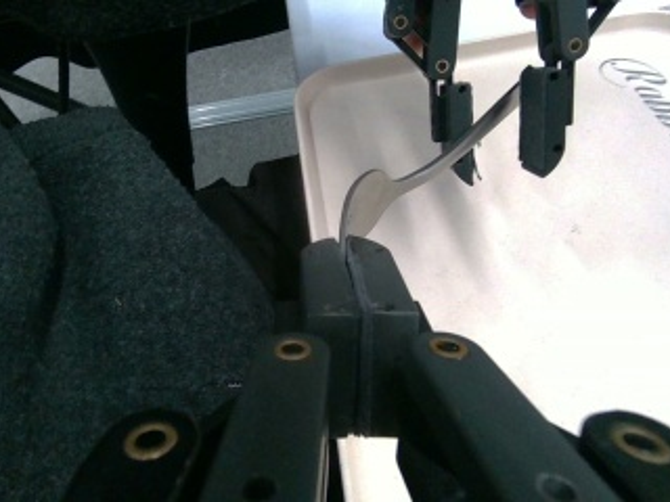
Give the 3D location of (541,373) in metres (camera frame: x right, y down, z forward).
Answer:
(0.088, 0.053, 0.202)

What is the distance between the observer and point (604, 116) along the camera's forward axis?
0.281m

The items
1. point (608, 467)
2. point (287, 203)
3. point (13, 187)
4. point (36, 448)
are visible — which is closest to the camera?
point (608, 467)

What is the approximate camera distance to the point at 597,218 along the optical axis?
0.243 metres

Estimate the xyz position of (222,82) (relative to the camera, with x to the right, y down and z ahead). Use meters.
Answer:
(-0.354, -0.532, 1.409)

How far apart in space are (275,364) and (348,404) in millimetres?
21

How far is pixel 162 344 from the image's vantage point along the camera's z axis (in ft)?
0.744

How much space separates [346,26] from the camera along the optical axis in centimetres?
35.7

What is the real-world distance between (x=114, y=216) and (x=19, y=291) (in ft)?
0.228

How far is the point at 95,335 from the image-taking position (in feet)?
0.746

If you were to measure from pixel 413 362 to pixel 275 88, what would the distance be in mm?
1408

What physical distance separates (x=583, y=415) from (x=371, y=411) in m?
0.150

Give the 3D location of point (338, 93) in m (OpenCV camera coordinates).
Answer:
(0.002, -0.108, 0.312)

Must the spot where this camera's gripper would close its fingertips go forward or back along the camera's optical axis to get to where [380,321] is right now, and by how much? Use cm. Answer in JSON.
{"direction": "back", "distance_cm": 3.1}

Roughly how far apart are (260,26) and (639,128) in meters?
1.242

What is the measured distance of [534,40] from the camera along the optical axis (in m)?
0.316

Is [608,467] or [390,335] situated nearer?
[608,467]

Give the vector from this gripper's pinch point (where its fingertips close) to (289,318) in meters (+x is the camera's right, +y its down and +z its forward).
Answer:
(-0.009, 0.007, -0.021)

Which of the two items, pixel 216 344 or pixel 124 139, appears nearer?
pixel 216 344

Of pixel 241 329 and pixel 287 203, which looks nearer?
pixel 241 329

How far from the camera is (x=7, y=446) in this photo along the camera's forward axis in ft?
0.574

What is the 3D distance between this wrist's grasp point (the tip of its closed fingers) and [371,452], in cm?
10.9

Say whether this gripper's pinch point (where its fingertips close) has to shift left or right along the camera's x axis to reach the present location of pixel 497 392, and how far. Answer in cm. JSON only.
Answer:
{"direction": "right", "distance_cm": 2.2}

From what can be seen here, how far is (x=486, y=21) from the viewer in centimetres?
34.6

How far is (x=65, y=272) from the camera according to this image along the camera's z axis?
24.2 cm

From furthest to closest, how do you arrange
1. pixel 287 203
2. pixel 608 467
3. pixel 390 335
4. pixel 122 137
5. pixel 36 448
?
pixel 287 203 > pixel 122 137 > pixel 36 448 > pixel 390 335 > pixel 608 467
